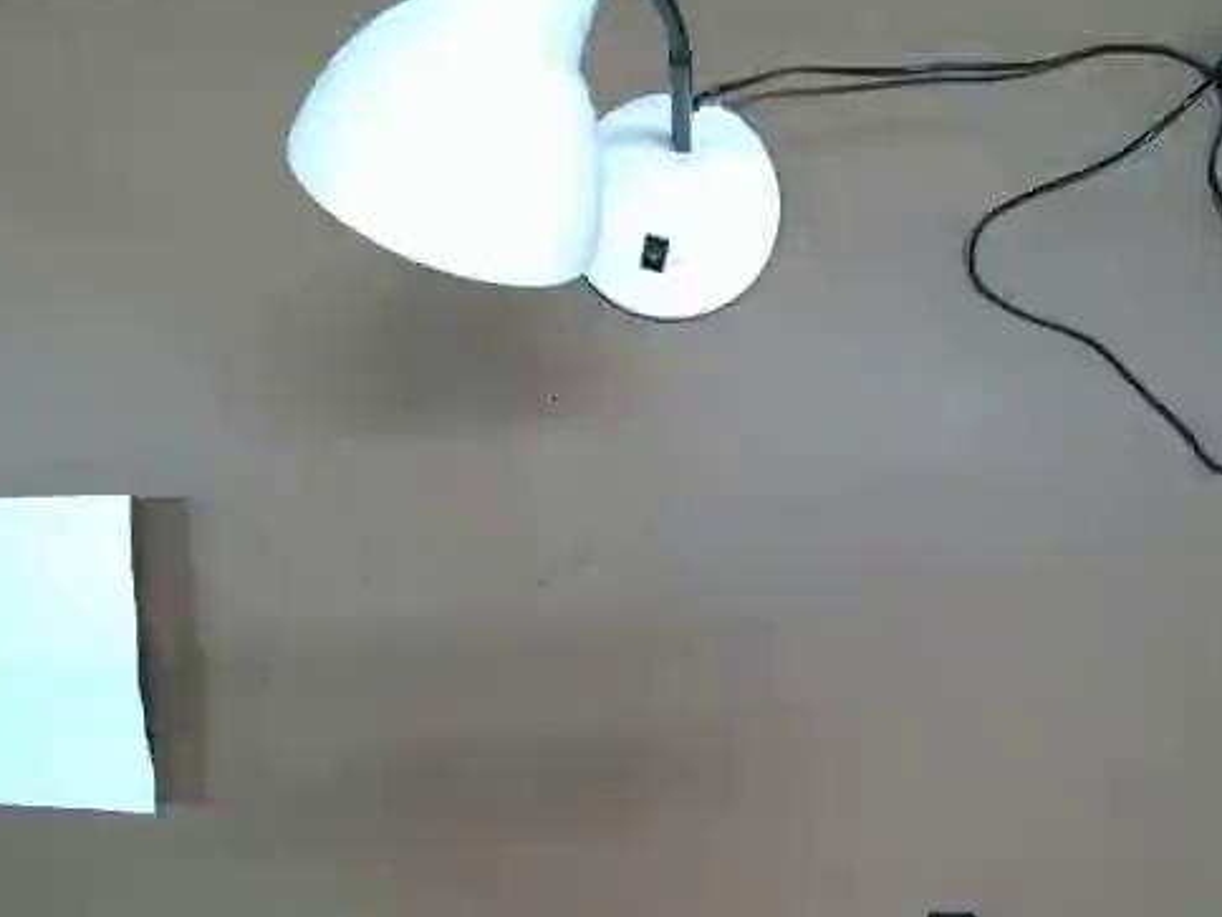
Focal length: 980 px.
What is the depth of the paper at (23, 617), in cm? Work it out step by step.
True span: about 20.9 cm
Endpoints: (23, 501), (23, 804)
Apparent span = 804 - 501 = 303 px
Distance from the camera = focal length * true span / apparent span = 980 * 20.9 / 303 = 67.6 cm
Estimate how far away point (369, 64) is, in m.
0.313
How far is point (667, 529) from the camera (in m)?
0.647
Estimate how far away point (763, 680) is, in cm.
65.4
